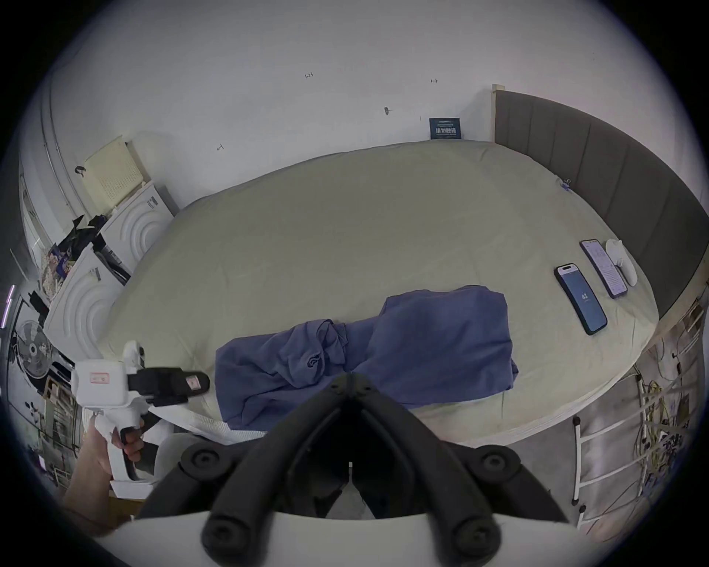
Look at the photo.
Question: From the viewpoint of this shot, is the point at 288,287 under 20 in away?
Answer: yes

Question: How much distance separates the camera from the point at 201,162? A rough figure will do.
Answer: 38 in

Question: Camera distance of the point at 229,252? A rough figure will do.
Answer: 21 in

